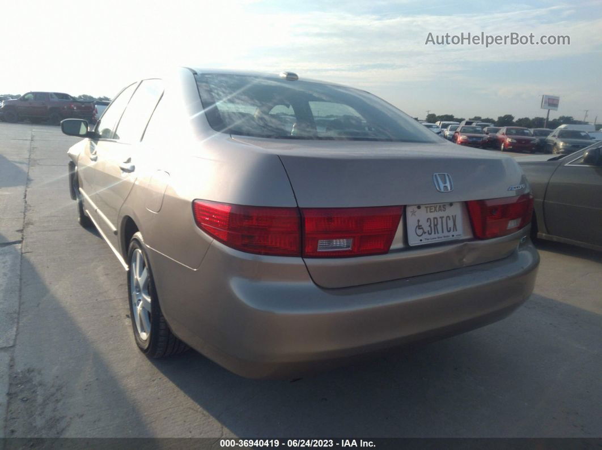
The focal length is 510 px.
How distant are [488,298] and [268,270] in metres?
1.16

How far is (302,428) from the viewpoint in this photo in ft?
7.90

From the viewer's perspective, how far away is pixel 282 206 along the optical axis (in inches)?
78.8

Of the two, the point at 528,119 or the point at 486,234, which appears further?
the point at 528,119

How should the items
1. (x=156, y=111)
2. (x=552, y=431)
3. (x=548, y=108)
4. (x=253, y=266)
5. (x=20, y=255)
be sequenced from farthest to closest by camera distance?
1. (x=548, y=108)
2. (x=20, y=255)
3. (x=156, y=111)
4. (x=552, y=431)
5. (x=253, y=266)

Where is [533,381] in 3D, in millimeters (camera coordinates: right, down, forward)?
(1316, 888, 2885)

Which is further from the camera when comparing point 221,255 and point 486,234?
point 486,234

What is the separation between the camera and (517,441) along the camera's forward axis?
2.36 m

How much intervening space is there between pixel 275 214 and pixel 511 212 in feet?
4.49

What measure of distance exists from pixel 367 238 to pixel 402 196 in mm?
252

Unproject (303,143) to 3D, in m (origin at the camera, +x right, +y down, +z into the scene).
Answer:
(0.01, -0.39, 2.47)

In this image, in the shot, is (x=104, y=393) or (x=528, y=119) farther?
(x=528, y=119)

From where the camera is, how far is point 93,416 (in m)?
2.44

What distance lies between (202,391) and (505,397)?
5.29ft

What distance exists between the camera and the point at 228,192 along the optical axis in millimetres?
2074

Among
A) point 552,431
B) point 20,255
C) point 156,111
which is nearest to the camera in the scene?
point 552,431

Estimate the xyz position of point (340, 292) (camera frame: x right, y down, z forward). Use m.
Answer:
(0.16, 0.28, 2.09)

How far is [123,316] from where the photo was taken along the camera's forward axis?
141 inches

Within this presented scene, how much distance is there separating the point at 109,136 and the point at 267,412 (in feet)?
8.43

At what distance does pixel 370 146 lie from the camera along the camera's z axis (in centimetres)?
257

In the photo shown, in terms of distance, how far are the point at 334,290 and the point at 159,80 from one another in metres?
2.05

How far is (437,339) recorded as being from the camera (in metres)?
2.42

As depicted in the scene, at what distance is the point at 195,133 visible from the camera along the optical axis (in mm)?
2562
